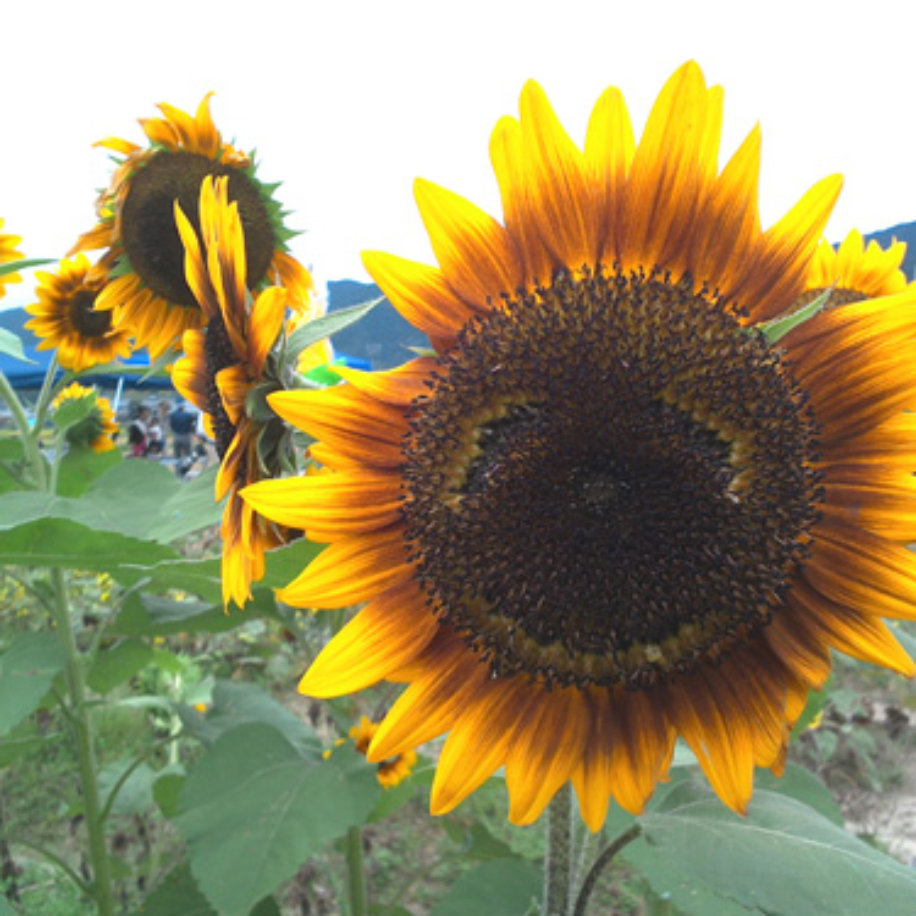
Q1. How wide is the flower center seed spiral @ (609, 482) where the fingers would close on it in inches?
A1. 4.3 inches

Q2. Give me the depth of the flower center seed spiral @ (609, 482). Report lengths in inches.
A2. 13.7 inches

